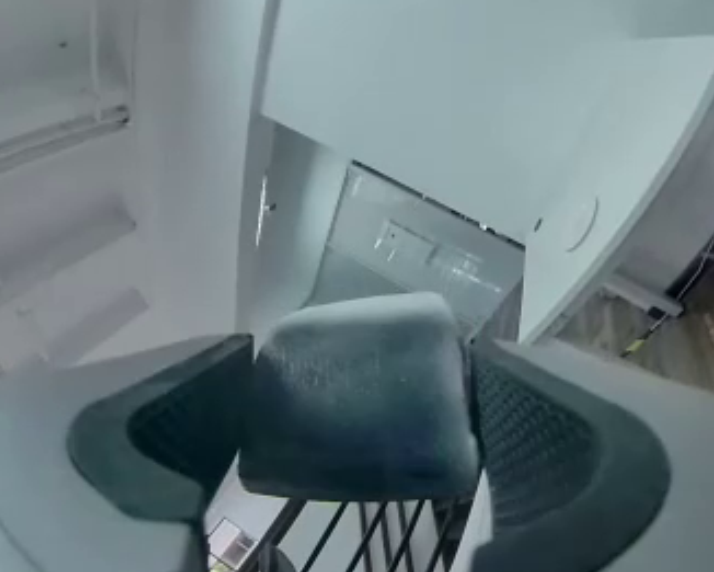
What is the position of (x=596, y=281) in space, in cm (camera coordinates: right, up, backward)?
(55.7, -2.0, -69.1)

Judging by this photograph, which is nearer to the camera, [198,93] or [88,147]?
[198,93]

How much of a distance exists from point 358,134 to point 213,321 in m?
2.749

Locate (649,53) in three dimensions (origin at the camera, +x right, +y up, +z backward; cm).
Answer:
(83.7, 57.4, -57.8)

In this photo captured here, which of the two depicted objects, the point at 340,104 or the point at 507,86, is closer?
the point at 507,86

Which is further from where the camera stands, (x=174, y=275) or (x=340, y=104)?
(x=174, y=275)

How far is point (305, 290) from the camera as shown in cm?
617.4

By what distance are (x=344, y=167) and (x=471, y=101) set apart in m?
3.250

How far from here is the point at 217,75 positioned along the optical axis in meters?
1.478

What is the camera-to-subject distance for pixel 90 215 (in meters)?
2.700

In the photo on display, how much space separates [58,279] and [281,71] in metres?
3.315

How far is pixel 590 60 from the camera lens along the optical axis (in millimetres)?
798

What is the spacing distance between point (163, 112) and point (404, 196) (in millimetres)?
2972

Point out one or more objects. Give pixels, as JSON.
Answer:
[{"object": "small pale grey rounded block", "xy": [353, 391]}]

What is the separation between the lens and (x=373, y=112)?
50.75 inches

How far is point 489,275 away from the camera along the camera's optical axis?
14.067 ft

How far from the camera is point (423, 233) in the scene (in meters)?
4.336

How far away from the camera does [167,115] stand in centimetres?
187.0
